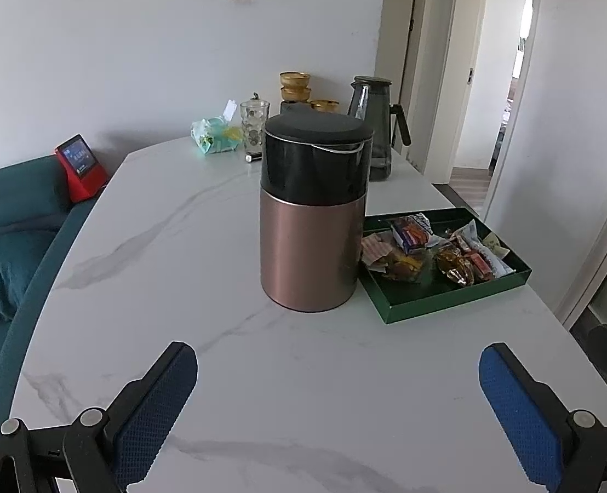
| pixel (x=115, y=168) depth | 1.110 m. |
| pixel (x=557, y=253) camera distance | 1.283 m. |
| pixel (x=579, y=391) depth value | 0.324 m. |
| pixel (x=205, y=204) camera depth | 0.683 m. |
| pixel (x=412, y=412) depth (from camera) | 0.334 m. |
